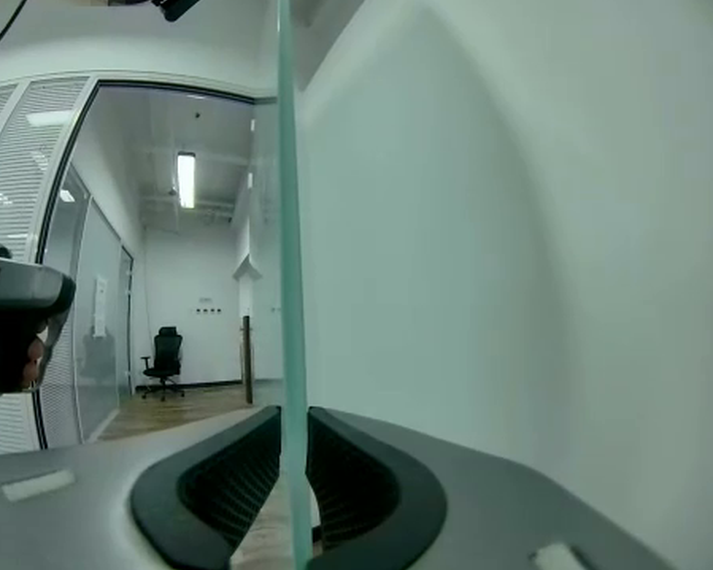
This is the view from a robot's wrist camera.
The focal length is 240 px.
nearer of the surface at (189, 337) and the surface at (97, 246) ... surface at (97, 246)
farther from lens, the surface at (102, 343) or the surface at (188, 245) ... surface at (188, 245)
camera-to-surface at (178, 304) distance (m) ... 2.84
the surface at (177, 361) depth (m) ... 2.52
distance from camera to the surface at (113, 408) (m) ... 1.47
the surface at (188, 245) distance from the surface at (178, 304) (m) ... 0.91
